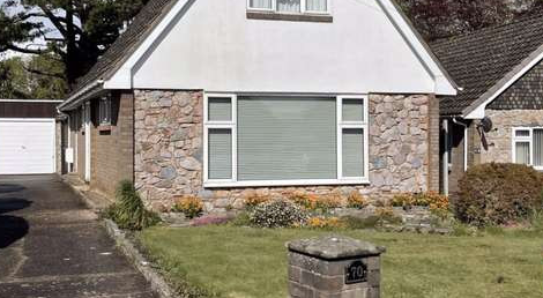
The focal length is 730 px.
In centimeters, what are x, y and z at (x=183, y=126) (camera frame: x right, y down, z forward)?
(-188, -48, 1538)

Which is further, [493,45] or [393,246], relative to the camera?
[493,45]

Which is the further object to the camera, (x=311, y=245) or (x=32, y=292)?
(x=32, y=292)

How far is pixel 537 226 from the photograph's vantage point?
14.7 meters

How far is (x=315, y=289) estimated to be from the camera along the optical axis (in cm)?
538

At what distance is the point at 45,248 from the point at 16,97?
113 feet

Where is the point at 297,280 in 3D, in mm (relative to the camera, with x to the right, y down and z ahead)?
(195, 997, 5627)

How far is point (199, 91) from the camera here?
15.5 metres

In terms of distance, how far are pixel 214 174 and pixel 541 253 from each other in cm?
679

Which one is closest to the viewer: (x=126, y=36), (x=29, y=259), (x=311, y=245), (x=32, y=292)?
(x=311, y=245)

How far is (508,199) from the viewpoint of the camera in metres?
15.0

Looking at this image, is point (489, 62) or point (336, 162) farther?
point (489, 62)

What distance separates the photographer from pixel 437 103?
17.7 m

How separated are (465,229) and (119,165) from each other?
7.34m

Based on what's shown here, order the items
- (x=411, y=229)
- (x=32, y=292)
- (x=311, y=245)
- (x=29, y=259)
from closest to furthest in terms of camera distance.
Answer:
(x=311, y=245)
(x=32, y=292)
(x=29, y=259)
(x=411, y=229)

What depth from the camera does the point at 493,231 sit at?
47.7ft

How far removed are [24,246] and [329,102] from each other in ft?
25.0

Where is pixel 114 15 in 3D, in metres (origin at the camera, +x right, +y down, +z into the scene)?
(-7.35, -6.26, 33.69)

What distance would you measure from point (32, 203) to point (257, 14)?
7.51 meters

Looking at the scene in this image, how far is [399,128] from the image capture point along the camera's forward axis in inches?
680

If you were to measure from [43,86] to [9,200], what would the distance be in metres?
34.6

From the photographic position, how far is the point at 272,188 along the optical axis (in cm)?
1608

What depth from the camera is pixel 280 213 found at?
14.7 meters
